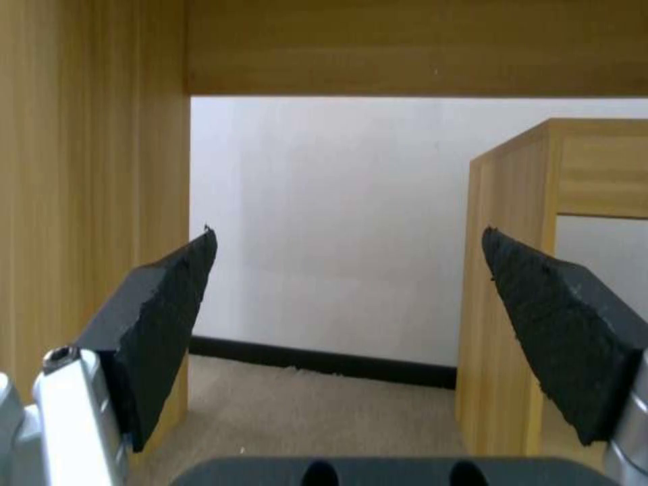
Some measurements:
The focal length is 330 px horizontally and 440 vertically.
Tell me the distance from the camera to the surface at 237,264. Measure in centimeters.
105.4
Tell me the distance from the viewpoint to the surface at 316,403. Measure in centimeters.
90.9
what is distance of the surface at 614,35 to the camera
Measure in centimeters.
58.3
